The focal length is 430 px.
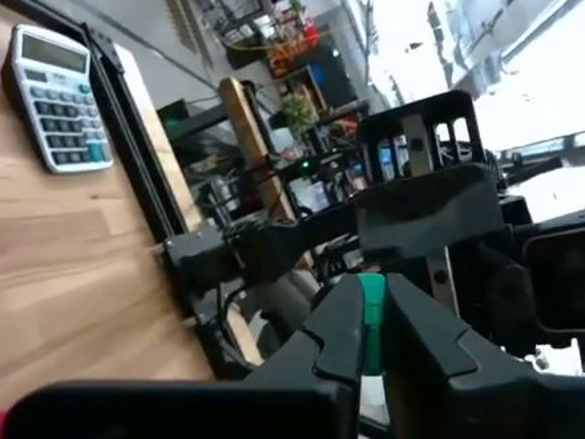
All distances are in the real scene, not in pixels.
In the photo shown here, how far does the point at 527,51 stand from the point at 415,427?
436.2 cm

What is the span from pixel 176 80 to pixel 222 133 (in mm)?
2112

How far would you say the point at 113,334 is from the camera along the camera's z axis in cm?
46.6

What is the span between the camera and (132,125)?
671mm

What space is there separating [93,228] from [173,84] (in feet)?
11.50

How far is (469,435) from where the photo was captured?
0.162ft

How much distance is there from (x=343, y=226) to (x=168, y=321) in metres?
0.26

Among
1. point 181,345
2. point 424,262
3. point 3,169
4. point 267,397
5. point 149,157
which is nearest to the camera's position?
point 267,397

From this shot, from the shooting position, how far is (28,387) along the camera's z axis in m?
0.35

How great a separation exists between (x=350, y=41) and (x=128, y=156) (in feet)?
17.06

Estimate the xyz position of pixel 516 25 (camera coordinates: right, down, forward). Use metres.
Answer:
(2.098, -1.815, 3.819)

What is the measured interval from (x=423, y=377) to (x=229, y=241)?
0.56m

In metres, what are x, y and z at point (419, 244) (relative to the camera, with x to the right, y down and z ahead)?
(0.060, 0.012, 0.198)

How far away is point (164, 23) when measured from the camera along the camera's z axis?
13.411 feet

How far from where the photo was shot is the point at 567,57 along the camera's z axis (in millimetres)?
3100

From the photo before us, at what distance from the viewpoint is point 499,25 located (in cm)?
407.9

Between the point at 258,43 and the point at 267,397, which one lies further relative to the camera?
the point at 258,43

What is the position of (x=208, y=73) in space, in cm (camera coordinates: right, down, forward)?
(-88.9, -156.0, 472.6)

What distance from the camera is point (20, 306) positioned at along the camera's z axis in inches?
14.81

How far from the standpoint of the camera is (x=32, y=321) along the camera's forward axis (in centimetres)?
38.1

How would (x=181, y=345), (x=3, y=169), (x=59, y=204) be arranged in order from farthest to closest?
(x=181, y=345) → (x=59, y=204) → (x=3, y=169)

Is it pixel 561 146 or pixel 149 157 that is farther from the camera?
pixel 561 146

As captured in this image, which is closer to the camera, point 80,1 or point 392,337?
point 392,337
